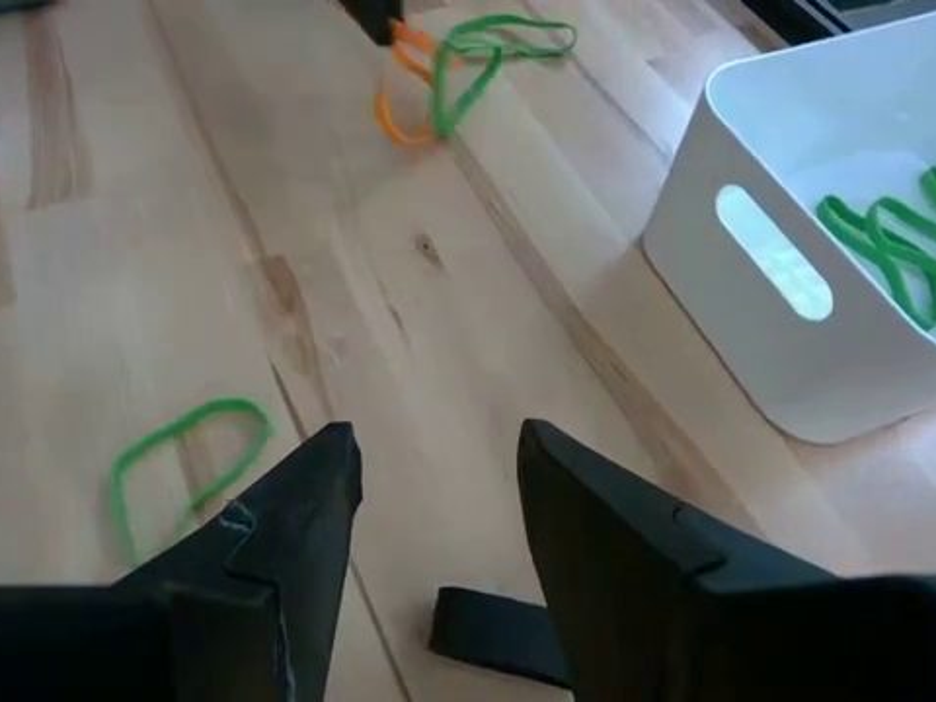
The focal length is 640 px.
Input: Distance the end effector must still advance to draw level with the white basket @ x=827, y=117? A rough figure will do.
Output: Around 0.22 m
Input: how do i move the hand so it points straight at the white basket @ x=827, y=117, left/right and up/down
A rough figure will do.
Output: Right: 0.19 m / up: 0.05 m
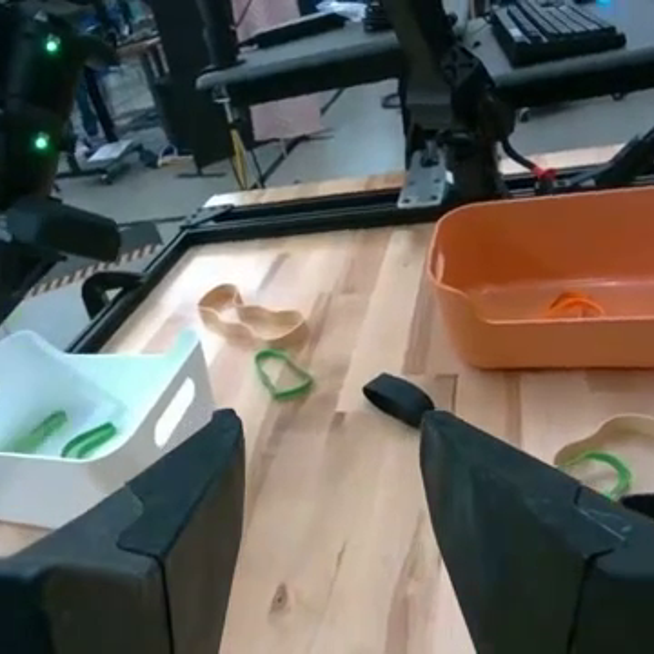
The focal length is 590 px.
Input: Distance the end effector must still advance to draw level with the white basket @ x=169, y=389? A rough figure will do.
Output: Around 0.25 m
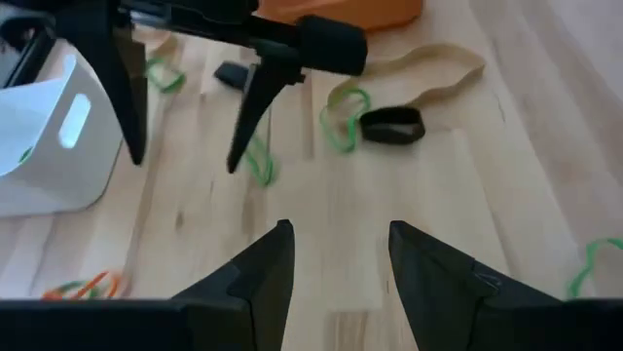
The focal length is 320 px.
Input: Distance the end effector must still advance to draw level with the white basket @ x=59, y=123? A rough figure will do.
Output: Around 0.18 m
